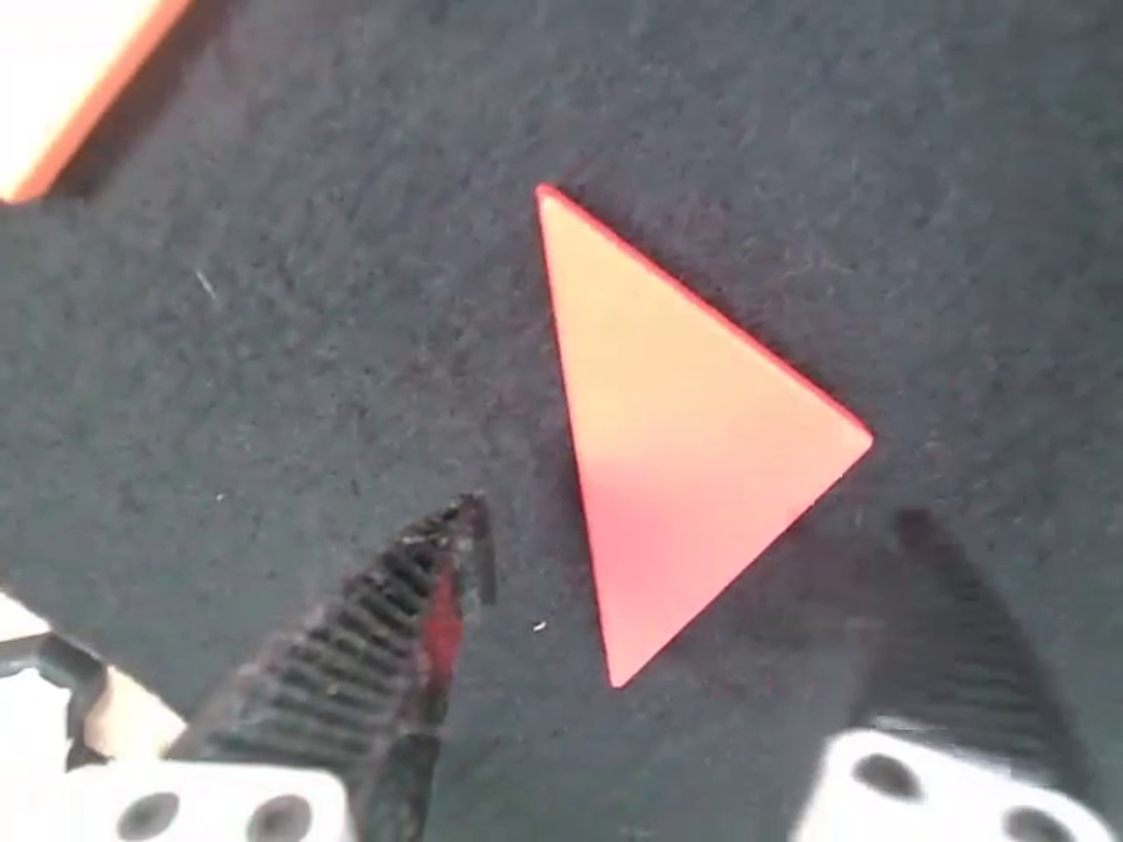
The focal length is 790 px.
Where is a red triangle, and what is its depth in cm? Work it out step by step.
Location: (708, 446)
Edge pixels: (574, 436), (827, 398)
Size in the image = sqrt((827 - 574)^2 + (436 - 398)^2) = 256 px
Physical size ≈ 4.3 cm
Distance from the camera = focal length * physical size / size in the image = 790 * 4.3 / 256 = 13.3 cm
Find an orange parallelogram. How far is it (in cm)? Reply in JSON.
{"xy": [72, 53], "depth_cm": 10.8}
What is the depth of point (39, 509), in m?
0.147
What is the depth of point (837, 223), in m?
0.124
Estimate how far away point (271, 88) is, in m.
0.114
